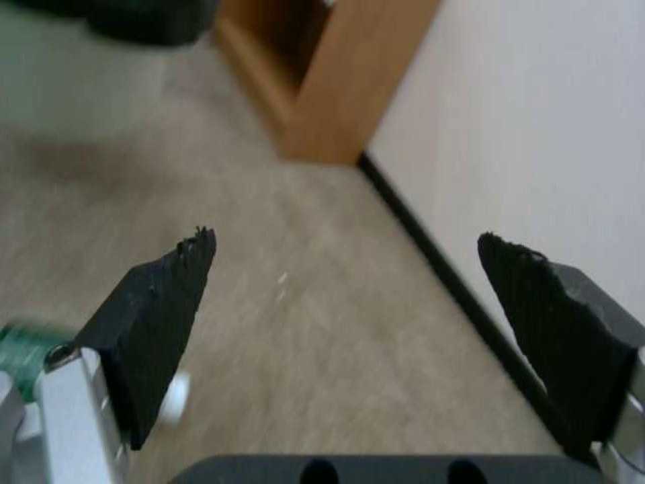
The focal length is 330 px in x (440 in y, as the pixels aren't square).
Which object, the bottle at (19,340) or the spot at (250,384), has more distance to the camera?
The spot at (250,384) lies farther out.
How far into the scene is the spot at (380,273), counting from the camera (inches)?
Approximately 28.5 in.
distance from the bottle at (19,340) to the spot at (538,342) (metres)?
0.342 m
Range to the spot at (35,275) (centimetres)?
Around 35.1 cm.
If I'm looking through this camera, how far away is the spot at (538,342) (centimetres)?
The depth is 9.7 cm.
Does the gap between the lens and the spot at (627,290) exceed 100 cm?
Nope.
